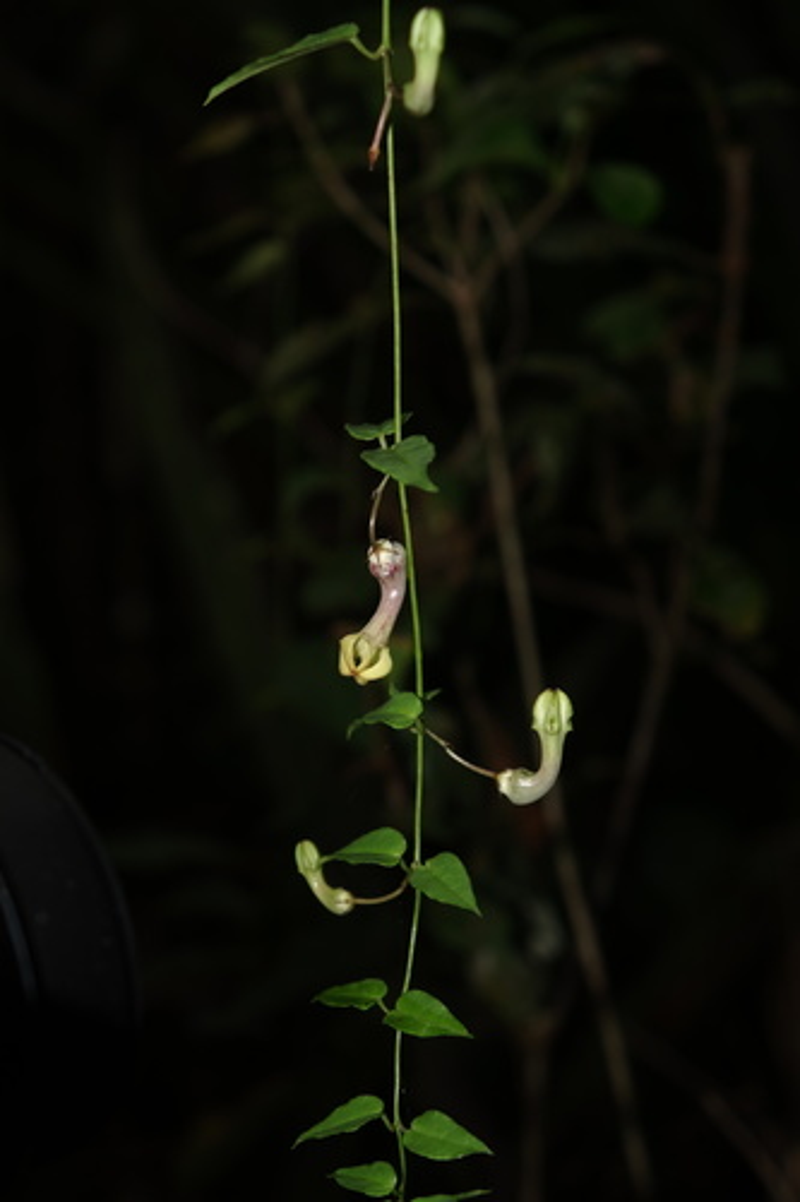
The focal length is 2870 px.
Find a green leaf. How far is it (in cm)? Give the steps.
Pixel: (287, 56)
Opposite edges: (205, 99), (356, 25)
Span in the image = sqrt((356 - 205)^2 + (99 - 25)^2) = 168 px
Real span ≈ 3.9 cm
Distance from the camera = focal length * real span / span in the image = 2870 * 3.9 / 168 = 66.6 cm
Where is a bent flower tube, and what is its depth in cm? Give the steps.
Pixel: (383, 621)
Opposite edges: (359, 683), (395, 544)
Span in the image = sqrt((395 - 359)^2 + (683 - 544)^2) = 144 px
Real span ≈ 3.4 cm
Distance from the camera = focal length * real span / span in the image = 2870 * 3.4 / 144 = 67.8 cm
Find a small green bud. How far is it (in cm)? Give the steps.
Pixel: (424, 61)
Opposite edges: (419, 116), (431, 8)
Span in the image = sqrt((431 - 419)^2 + (116 - 8)^2) = 109 px
Real span ≈ 2.8 cm
Distance from the camera = focal length * real span / span in the image = 2870 * 2.8 / 109 = 73.7 cm
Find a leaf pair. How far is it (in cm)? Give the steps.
Pixel: (416, 1138)
Opposite edges: (308, 1128), (486, 1145)
Span in the image = sqrt((486 - 308)^2 + (1145 - 1128)^2) = 179 px
Real span ≈ 4.3 cm
Distance from the camera = focal length * real span / span in the image = 2870 * 4.3 / 179 = 68.9 cm
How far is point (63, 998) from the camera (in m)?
0.65
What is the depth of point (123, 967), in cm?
66.2
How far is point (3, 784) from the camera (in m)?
0.66
